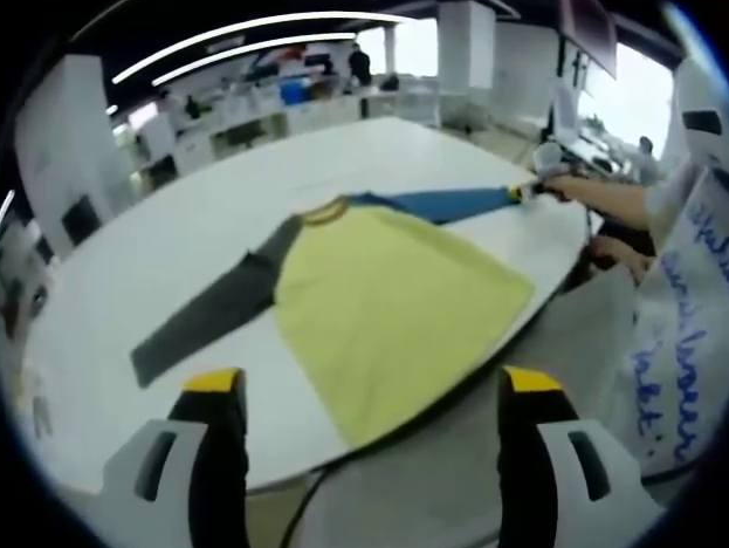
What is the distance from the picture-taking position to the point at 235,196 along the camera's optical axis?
0.638m

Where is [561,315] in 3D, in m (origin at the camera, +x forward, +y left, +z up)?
(0.318, -0.329, -0.073)

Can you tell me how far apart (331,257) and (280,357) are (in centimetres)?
19.6

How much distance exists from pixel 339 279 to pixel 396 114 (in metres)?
2.266

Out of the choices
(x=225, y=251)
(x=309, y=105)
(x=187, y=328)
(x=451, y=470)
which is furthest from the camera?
(x=309, y=105)

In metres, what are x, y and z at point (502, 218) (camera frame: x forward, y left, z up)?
(0.496, -0.315, 0.125)

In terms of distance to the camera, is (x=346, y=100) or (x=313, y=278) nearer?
(x=313, y=278)

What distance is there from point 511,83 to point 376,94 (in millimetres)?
3260

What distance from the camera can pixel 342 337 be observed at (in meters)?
0.322

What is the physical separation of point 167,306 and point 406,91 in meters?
2.554

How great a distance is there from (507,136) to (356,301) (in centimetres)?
455.9

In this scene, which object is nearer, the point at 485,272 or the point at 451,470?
the point at 451,470

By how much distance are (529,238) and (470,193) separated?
7.79 inches

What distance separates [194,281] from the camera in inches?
16.10

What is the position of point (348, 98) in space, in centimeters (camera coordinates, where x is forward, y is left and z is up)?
(212.5, 18.2, 181.5)

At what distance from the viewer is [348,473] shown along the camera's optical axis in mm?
212

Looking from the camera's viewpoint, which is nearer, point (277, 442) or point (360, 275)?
point (277, 442)

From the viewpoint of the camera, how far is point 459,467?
20.7 cm

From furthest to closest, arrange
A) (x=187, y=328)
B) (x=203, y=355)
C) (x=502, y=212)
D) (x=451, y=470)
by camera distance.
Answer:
(x=502, y=212), (x=187, y=328), (x=203, y=355), (x=451, y=470)

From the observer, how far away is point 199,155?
175.4 centimetres

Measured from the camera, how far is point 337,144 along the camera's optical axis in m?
0.875

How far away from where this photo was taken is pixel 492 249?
1.401ft

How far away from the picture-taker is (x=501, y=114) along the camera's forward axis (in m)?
3.663
